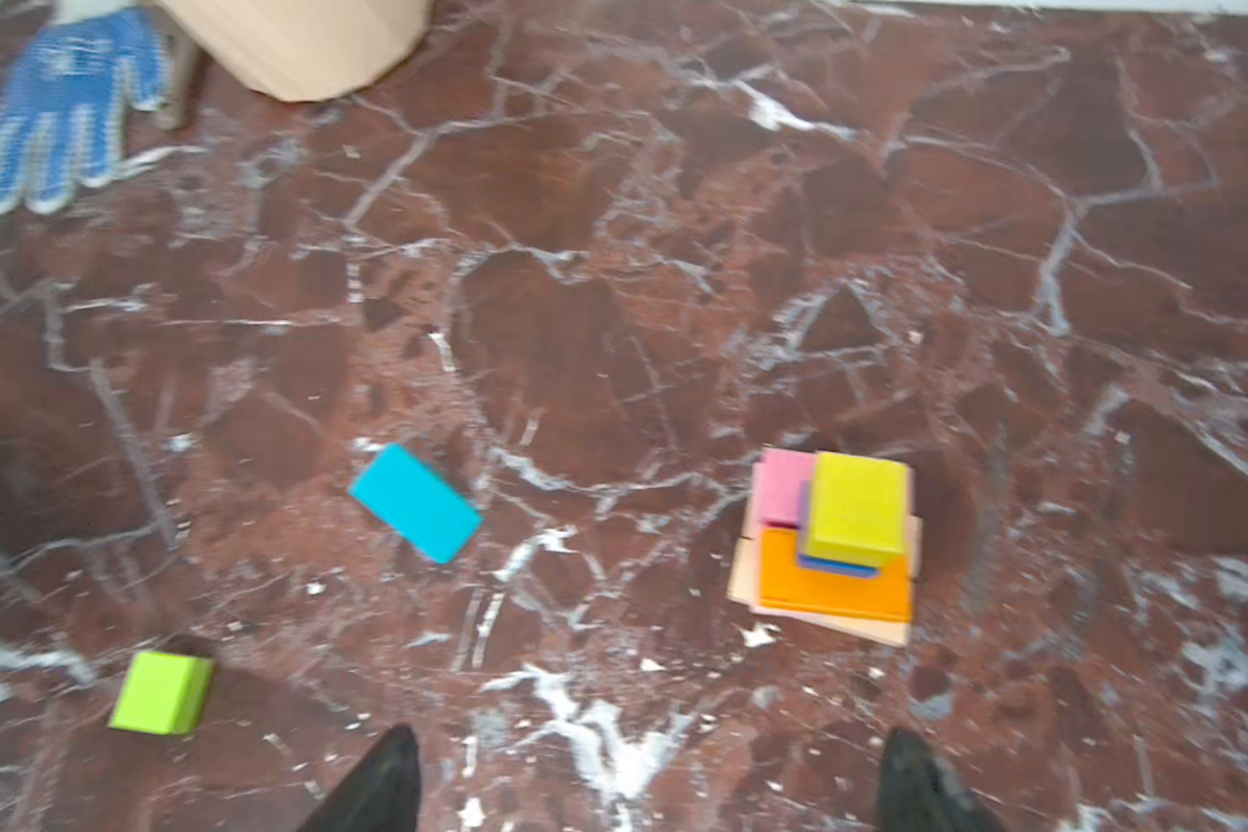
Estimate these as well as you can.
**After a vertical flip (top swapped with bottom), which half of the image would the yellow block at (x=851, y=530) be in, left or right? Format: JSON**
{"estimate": "right"}

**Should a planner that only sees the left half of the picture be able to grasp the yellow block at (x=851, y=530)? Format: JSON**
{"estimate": "no"}

